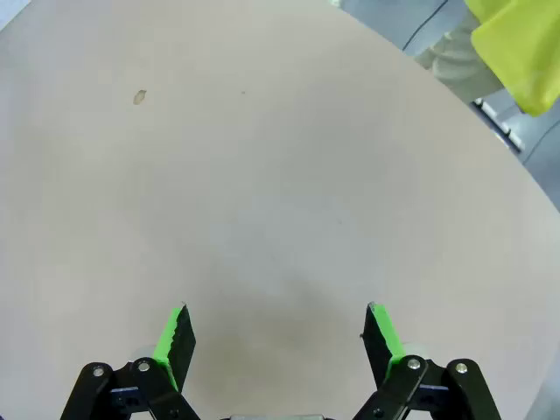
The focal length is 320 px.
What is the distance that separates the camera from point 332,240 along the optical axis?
263mm

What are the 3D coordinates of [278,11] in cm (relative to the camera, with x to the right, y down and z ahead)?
(-0.2, -23.2, 29.9)

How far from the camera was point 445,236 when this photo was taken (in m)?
0.28

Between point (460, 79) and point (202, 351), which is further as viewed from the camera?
point (460, 79)

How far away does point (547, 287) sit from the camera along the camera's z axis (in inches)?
11.83

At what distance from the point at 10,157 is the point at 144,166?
156 mm

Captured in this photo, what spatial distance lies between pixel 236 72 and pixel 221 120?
0.06 meters

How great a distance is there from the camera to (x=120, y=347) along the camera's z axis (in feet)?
0.72

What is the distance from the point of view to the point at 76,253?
0.23 m

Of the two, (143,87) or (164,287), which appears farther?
(143,87)

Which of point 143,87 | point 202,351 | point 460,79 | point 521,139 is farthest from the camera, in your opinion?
point 521,139

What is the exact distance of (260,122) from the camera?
271 millimetres

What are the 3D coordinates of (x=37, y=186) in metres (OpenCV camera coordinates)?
(-0.224, -0.032, 0.230)

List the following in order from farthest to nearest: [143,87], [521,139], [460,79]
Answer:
[521,139] → [460,79] → [143,87]

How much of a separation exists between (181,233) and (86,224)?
0.282ft

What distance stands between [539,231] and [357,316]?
11.10 inches

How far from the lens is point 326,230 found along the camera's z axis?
26.4 centimetres

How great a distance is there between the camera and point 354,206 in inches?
10.68

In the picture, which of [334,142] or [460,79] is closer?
[334,142]

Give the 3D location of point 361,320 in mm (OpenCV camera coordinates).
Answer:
(69, 84, 255)

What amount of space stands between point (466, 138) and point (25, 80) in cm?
50.2

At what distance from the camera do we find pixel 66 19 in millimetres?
261

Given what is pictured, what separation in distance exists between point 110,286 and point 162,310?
1.88 inches
